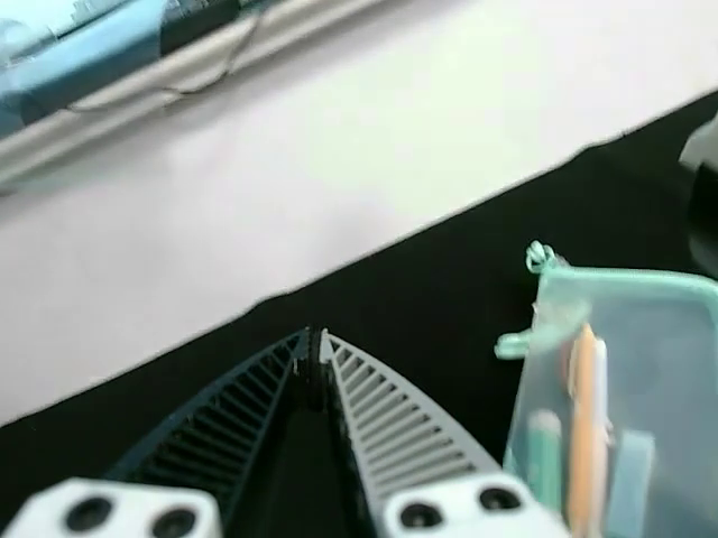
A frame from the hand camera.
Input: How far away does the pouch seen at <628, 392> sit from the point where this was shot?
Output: 12.2in
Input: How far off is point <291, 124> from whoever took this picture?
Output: 20.6in
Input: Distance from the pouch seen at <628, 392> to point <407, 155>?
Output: 12.9in
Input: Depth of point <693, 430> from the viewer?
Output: 11.0in
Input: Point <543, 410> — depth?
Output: 12.5in
